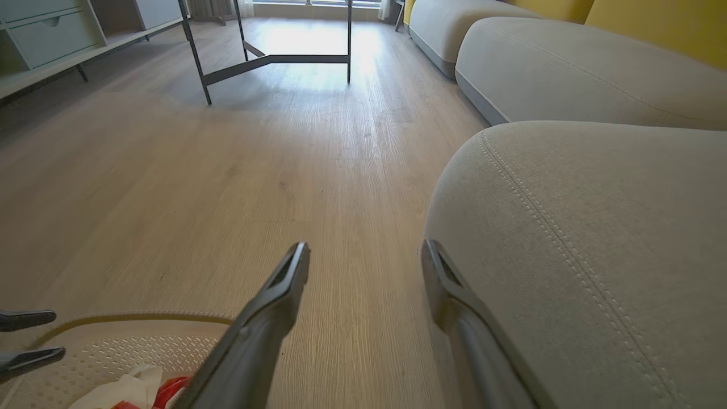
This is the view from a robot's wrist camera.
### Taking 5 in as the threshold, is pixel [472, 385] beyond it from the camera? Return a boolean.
false

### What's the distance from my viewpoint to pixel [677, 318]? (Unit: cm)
Depth: 16.2 cm.

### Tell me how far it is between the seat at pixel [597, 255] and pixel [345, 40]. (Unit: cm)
Best guess: 248.9 cm.

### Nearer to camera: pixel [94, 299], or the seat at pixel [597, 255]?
The seat at pixel [597, 255] is closest.

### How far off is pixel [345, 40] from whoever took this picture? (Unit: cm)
Somewhere near 226.2 cm.

